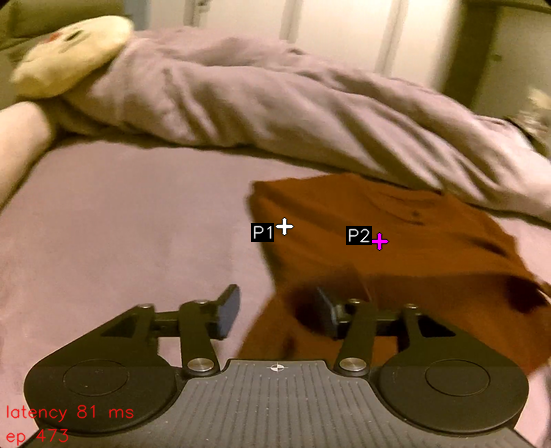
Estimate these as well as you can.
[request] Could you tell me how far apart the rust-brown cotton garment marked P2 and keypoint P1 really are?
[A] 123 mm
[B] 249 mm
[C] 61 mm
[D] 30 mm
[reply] [A]
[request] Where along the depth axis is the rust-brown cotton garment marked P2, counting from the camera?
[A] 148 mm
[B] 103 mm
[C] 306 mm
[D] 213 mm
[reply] [C]
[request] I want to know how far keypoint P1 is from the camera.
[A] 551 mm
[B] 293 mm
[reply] [B]
